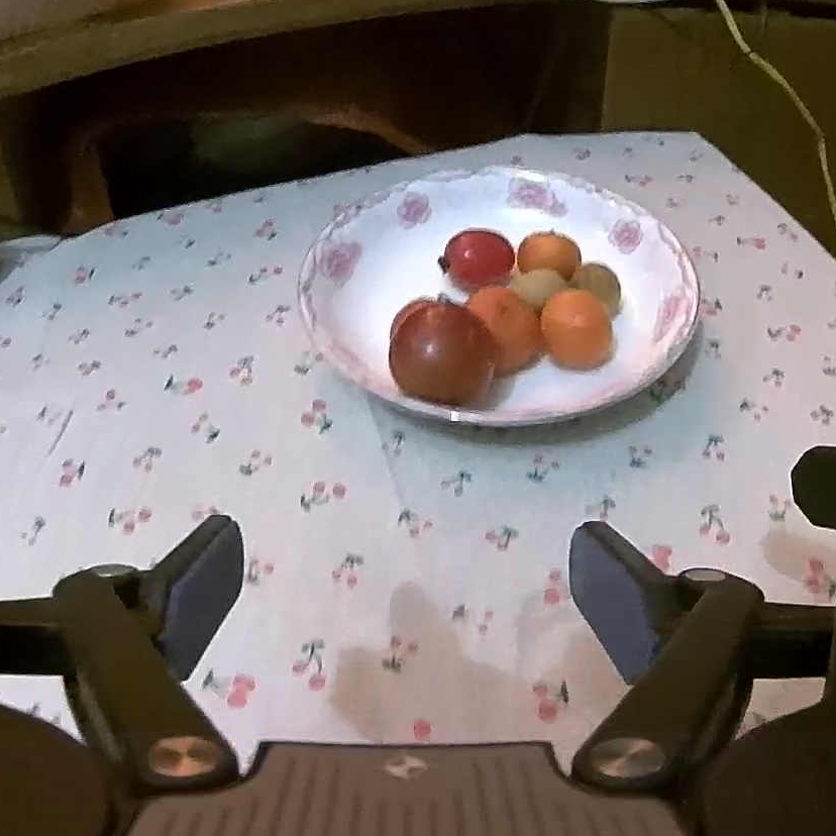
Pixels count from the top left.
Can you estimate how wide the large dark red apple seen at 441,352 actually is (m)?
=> 0.041m
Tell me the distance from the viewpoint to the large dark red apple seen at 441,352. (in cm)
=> 27.9cm
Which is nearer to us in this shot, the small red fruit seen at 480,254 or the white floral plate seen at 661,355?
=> The white floral plate
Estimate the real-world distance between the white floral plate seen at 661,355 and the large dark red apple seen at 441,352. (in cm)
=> 9.4cm
